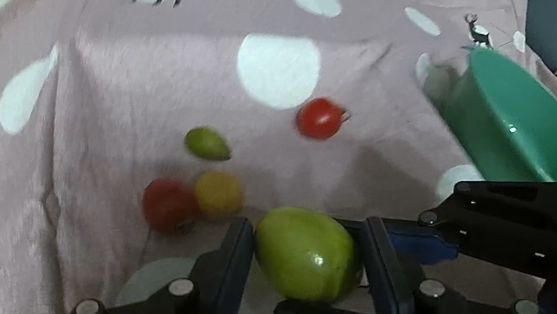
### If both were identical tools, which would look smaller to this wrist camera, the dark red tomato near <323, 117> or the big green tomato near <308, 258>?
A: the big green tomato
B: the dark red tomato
B

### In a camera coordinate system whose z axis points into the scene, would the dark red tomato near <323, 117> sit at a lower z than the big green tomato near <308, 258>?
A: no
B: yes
A

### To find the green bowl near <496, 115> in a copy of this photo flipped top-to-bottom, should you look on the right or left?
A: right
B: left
A

